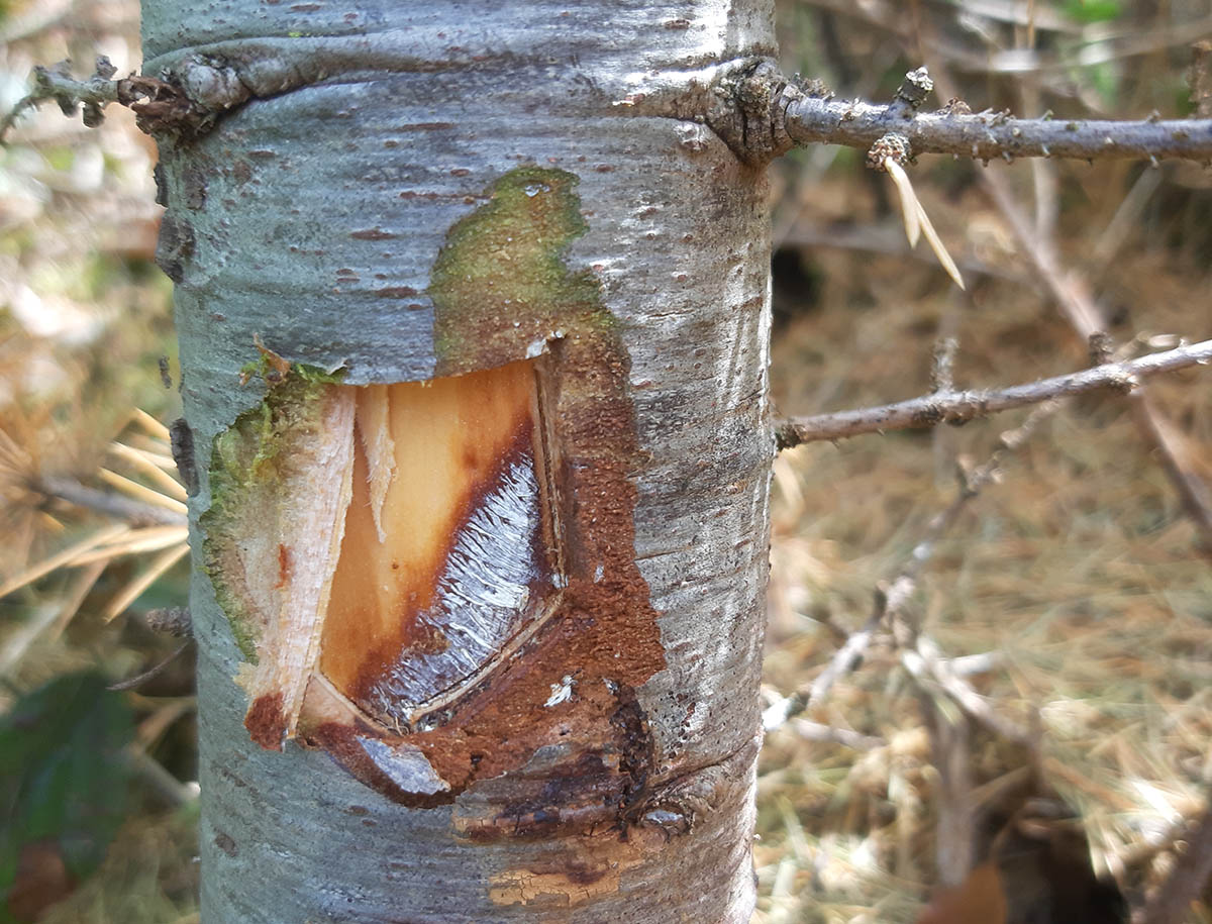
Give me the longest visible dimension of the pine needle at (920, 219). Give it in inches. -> Estimated 0.9 inches.
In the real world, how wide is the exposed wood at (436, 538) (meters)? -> 0.035 meters or so.
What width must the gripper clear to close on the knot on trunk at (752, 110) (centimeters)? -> Just about 1.6 centimeters.
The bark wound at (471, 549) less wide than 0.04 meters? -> No.
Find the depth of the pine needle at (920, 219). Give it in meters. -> 0.217 meters from the camera.
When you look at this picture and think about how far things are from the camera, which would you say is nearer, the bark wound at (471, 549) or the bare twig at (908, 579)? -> The bark wound is closer.
